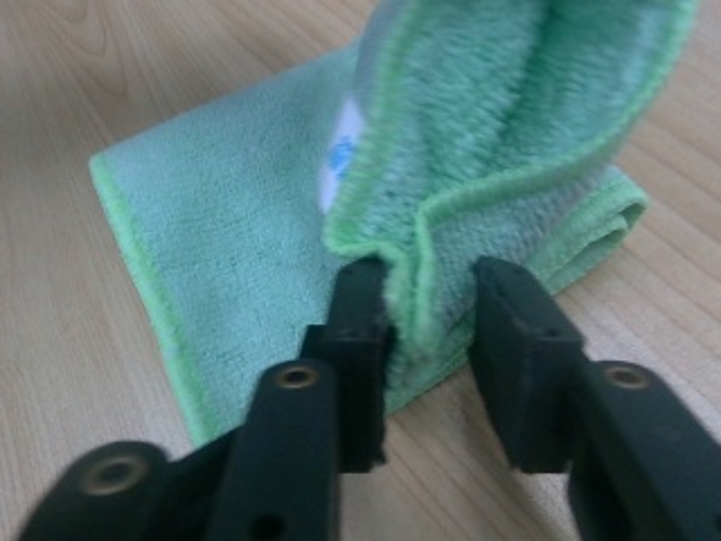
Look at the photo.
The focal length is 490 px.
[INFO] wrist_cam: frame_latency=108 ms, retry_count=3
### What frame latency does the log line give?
108 ms

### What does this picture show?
It shows your dark gripper jaws at a folded green cloth on a wood-grain surface.

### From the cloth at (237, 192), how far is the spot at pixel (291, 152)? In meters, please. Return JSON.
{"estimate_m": 0.022}

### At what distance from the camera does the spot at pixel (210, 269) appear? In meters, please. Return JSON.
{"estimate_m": 0.144}

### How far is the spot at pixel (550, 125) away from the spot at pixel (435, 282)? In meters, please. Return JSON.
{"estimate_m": 0.038}

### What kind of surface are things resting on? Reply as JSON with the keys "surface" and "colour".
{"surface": "wood-grain surface", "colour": "light brown"}

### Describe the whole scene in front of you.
A green cloth with a brighter green edge lies partly folded on a wood-grain surface, with part of it lifted up. The two dark jaws of your gripper are on either side of the raised part, and a white tag with blue markings shows on the cloth.

